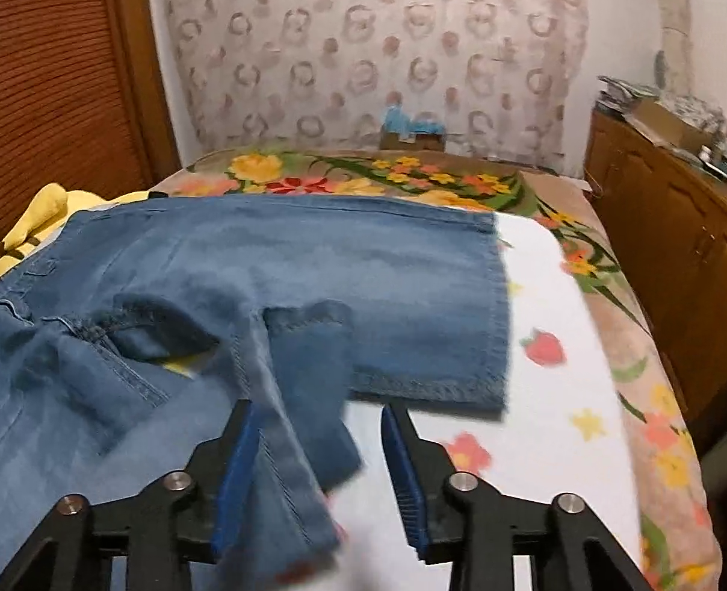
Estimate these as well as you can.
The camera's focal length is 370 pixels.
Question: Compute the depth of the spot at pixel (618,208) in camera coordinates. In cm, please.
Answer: 152.4cm

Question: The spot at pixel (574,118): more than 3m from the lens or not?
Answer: No

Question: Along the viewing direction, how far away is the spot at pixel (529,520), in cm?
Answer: 6.8cm

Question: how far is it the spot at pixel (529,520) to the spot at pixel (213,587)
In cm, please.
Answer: 10.5cm

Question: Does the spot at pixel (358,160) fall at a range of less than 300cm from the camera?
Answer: Yes

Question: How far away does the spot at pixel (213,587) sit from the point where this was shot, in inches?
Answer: 3.7in

